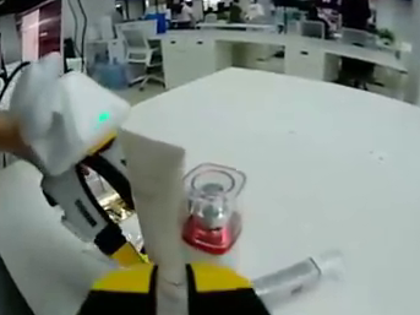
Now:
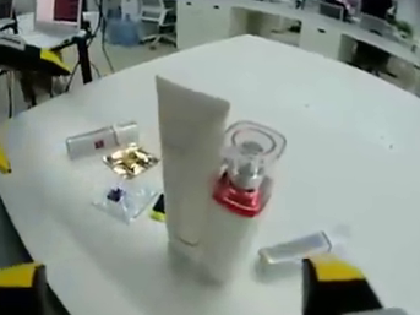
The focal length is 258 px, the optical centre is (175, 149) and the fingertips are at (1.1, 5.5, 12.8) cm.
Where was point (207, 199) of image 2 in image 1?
[179, 241]
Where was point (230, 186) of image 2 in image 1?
[198, 228]
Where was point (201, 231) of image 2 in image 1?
[180, 271]
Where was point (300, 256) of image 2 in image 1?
[287, 285]
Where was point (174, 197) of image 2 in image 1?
[151, 242]
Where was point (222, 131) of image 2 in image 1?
[181, 177]
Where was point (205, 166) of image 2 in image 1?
[171, 210]
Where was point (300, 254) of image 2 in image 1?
[286, 282]
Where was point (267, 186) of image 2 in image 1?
[237, 221]
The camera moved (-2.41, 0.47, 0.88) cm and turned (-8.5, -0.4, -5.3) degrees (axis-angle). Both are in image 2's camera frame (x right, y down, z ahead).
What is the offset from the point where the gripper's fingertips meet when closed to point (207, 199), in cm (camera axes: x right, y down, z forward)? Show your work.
In image 1: (179, 241)
Lens distortion: small
Corrected for the turn = (179, 241) rotated by (8.5, 0.4, 5.3) degrees = (174, 200)
Disparity in x = 174 - 207 = -33 px
Pixels from centre = 174 - 175 = -1 px
Depth = (focal length * move right - pixels from centre * move ahead) / disparity = (258 * (-2.41) - (-1) * 0.88) / (-33) = (-621.78 - (-0.88)) / (-33) = -620.9 / (-33) = 18.8 cm
Right of the camera = (x - centre x) * depth / focal length = (207 - 175) * 18.8 / 258 = 2.3 cm
Down from the camera = (y - centre y) * depth / focal length = (199 - 149) * 18.8 / 258 = 3.6 cm
Offset = (right, down, depth) - fingertips = (2.3, 3.6, 18.8) - (1.1, 5.5, 12.8) = (1.2, -1.9, 6.0) cm
Is that point where the fingertips would close? no
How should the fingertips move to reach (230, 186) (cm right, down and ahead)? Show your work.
In image 1: (198, 228)
Lens distortion: small
Corrected for the turn = (198, 228) rotated by (8.5, 0.4, 5.3) degrees = (194, 190)
Disparity in x = 194 - 230 = -36 px
Pixels from centre = 194 - 175 = 19 px
Depth = (focal length * move right - pixels from centre * move ahead) / disparity = (258 * (-2.41) - 19 * 0.88) / (-36) = (-621.78 - 16.72) / (-36) = -638.5 / (-36) = 17.7 cm
Right of the camera = (x - centre x) * depth / focal length = (230 - 175) * 17.7 / 258 = 3.8 cm
Down from the camera = (y - centre y) * depth / focal length = (186 - 149) * 17.7 / 258 = 2.5 cm
Offset = (right, down, depth) - fingertips = (3.8, 2.5, 17.7) - (1.1, 5.5, 12.8) = (2.7, -3.0, 4.9) cm
Is that point where the fingertips would close? no
